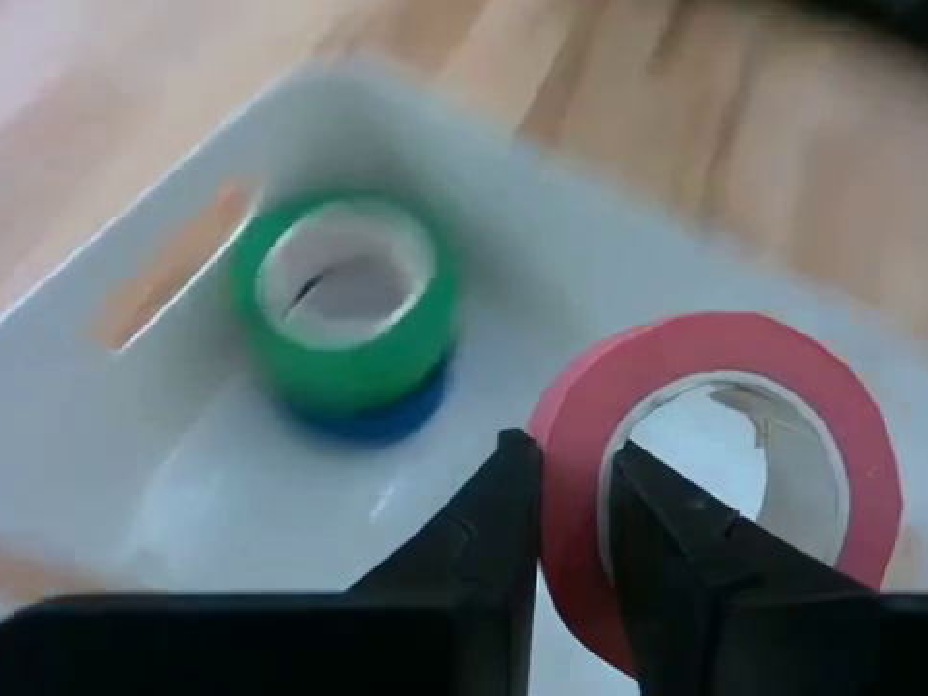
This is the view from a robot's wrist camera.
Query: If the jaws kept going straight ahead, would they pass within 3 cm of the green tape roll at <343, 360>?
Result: No
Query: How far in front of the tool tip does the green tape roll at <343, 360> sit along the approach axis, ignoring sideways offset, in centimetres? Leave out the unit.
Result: 6.9
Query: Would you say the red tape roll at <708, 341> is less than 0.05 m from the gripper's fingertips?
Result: Yes
